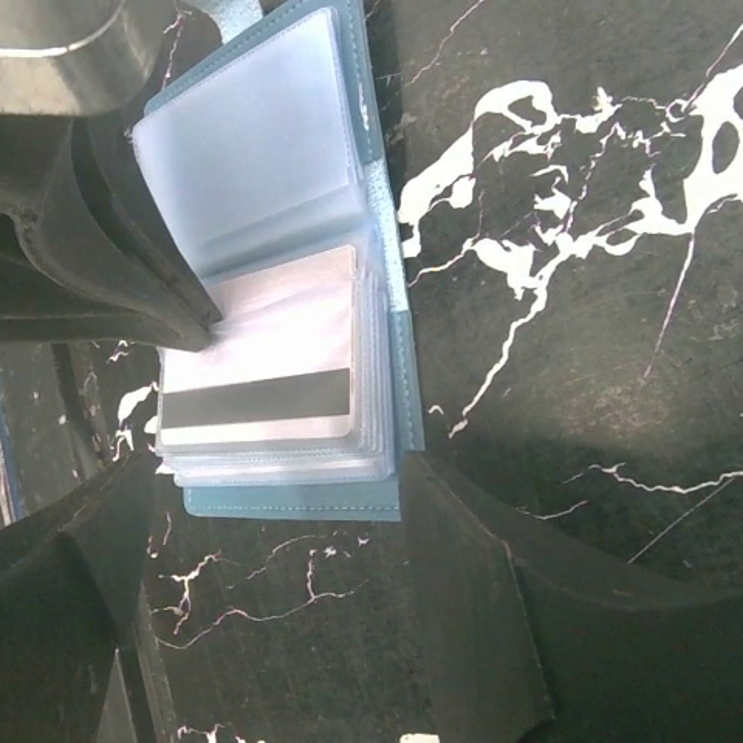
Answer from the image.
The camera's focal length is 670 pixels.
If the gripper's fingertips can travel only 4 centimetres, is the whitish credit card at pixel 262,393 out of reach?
Yep.
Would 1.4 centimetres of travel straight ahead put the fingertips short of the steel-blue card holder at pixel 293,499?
Yep.
